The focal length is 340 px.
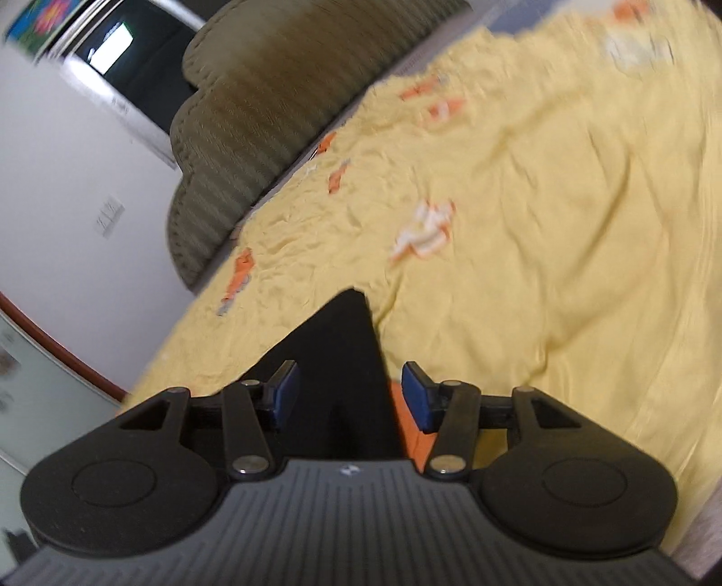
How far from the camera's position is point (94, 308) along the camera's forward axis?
4.263ft

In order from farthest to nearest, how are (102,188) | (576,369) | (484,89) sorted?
(102,188) → (484,89) → (576,369)

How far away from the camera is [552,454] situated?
54mm

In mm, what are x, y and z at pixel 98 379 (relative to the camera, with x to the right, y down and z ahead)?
(-1368, 476, 1378)

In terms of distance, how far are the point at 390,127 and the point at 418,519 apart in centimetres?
52.7

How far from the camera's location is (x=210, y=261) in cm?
141.3

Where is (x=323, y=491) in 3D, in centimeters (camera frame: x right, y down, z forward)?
(-0.5, 3.4, 5.0)

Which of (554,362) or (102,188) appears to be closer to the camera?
(554,362)

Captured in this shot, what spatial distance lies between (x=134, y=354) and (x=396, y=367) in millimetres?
1724

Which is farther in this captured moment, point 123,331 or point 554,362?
point 123,331

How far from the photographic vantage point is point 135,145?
3.845 feet

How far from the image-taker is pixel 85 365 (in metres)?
1.349

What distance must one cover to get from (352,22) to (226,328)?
1599mm

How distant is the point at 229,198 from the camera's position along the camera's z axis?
1.360 meters

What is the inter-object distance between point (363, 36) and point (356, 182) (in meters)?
1.419

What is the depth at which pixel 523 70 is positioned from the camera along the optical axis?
28.1 cm

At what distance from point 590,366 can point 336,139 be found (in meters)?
0.722

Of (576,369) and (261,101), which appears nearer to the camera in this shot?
(576,369)

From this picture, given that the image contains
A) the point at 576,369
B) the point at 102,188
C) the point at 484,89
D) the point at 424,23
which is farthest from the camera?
the point at 424,23

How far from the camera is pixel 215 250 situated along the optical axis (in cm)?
140.5

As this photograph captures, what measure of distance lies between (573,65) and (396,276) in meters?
0.282

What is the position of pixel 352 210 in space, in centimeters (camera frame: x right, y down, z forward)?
(-0.1, -9.2, 37.8)

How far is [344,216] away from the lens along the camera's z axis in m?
0.382
